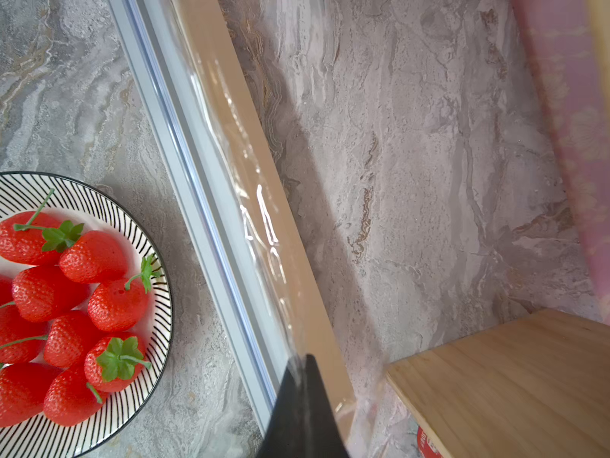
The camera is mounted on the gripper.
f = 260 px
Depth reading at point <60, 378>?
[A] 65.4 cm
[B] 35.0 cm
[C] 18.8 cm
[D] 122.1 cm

[C] 18.8 cm

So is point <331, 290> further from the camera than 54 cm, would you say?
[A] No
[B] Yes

[A] No

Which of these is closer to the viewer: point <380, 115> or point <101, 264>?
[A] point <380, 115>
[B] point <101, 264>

[B] point <101, 264>

